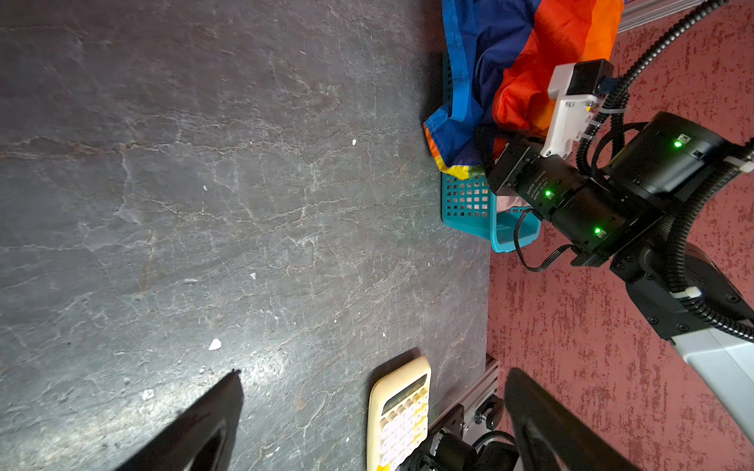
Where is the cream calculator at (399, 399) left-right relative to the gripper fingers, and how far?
It comes to 1.5 in right.
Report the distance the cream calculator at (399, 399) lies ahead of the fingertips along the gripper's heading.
Approximately 6.7 in.
